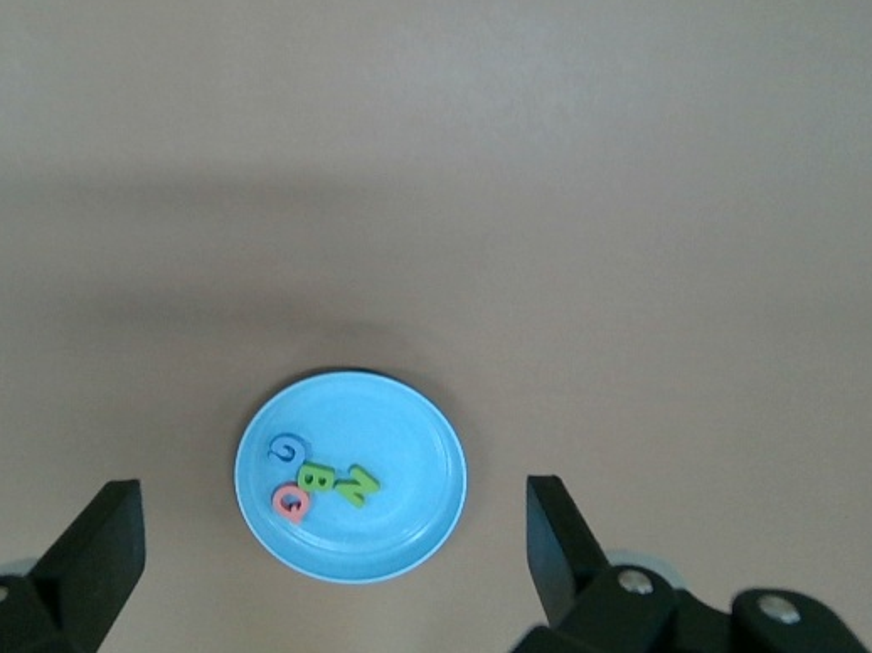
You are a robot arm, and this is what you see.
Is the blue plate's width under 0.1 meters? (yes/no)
no
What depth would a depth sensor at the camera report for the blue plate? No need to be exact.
0.57 meters
